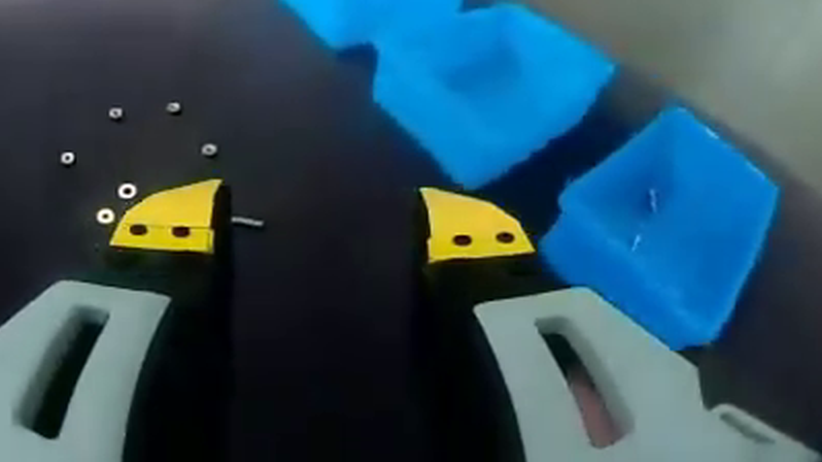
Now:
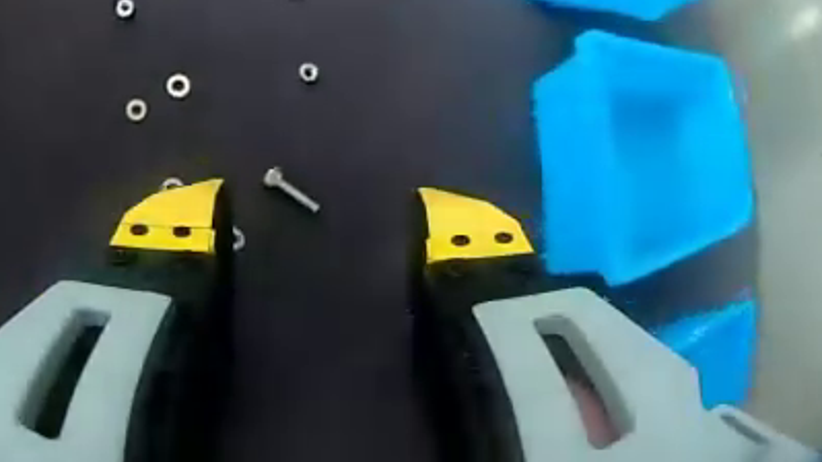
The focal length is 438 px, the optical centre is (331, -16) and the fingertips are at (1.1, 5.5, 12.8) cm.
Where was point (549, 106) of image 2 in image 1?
[390, 98]
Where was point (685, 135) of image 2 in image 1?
[510, 61]
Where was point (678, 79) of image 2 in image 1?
[484, 32]
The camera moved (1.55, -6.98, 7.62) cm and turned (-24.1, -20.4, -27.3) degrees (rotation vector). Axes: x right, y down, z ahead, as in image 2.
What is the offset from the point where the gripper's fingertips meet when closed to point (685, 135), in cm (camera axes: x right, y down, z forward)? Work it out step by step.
In image 1: (510, 61)
Lens distortion: too large to triangulate
Depth by eye ≈ 22.0 cm
Right of the camera ≈ 25.0 cm
Down from the camera ≈ 10.7 cm
Offset = (right, down, depth) - fingertips = (25.0, 10.7, 22.0) - (1.1, 5.5, 12.8) = (23.9, 5.2, 9.2) cm
Would the fingertips close on that exact spot? no
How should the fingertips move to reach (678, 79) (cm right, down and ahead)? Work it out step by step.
In image 1: (484, 32)
Lens distortion: too large to triangulate
Depth by eye ≈ 21.4 cm
Right of the camera ≈ 22.7 cm
Down from the camera ≈ 6.2 cm
Offset = (right, down, depth) - fingertips = (22.7, 6.2, 21.4) - (1.1, 5.5, 12.8) = (21.6, 0.7, 8.6) cm
Would the fingertips close on that exact spot? no
